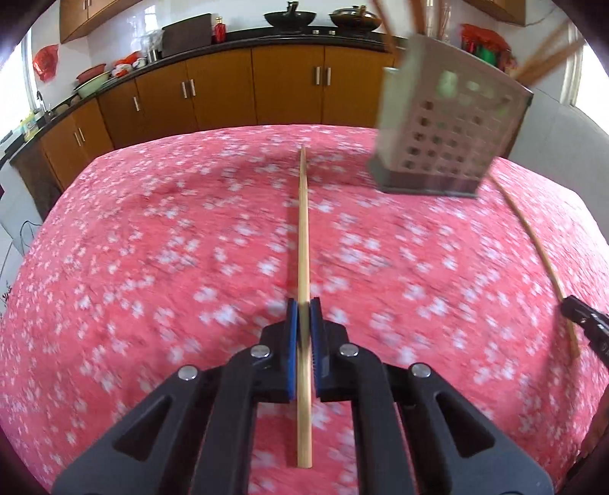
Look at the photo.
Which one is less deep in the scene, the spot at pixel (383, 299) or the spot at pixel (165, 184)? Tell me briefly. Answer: the spot at pixel (383, 299)
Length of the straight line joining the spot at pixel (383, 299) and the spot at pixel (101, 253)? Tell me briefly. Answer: approx 23.3 centimeters
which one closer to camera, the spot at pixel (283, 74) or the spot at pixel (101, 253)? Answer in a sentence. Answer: The nearer one is the spot at pixel (101, 253).
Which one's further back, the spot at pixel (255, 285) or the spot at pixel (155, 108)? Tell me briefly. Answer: Looks like the spot at pixel (155, 108).
